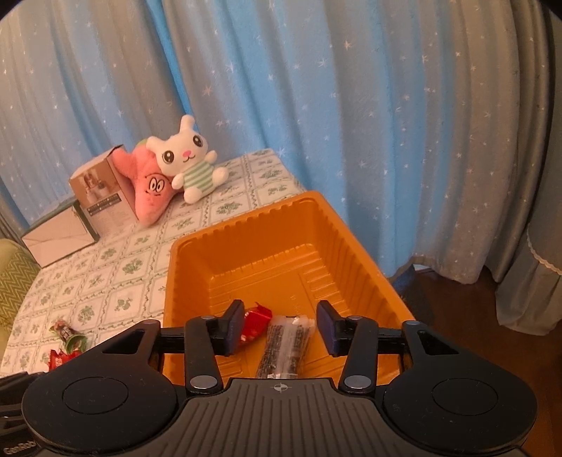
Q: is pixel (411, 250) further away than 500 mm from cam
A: Yes
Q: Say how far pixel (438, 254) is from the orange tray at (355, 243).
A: Somewhere around 1008 mm.
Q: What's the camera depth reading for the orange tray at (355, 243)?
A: Roughly 257 mm.
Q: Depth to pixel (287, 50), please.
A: 577 mm or so.
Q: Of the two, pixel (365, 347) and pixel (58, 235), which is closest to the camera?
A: Pixel (365, 347).
